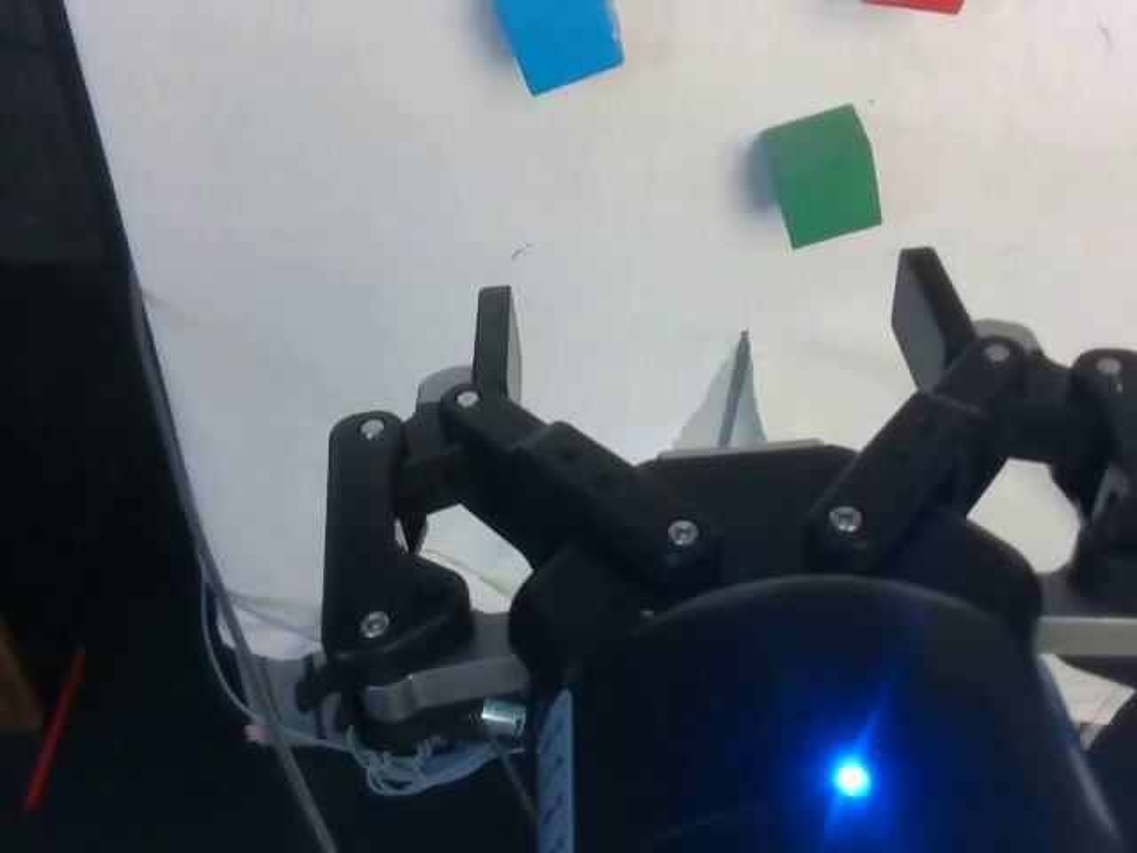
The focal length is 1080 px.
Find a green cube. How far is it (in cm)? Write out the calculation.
Pixel: (819, 155)
Edges: (808, 118), (841, 234)
Span in the image = sqrt((841 - 808)^2 + (234 - 118)^2) = 121 px
Actual span ≈ 6.6 cm
Distance from the camera = focal length * actual span / span in the image = 1080 * 6.6 / 121 = 58.9 cm
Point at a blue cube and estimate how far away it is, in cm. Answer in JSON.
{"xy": [562, 39], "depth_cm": 51.5}
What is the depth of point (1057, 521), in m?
0.826
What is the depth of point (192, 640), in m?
1.115
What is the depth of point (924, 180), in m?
0.627
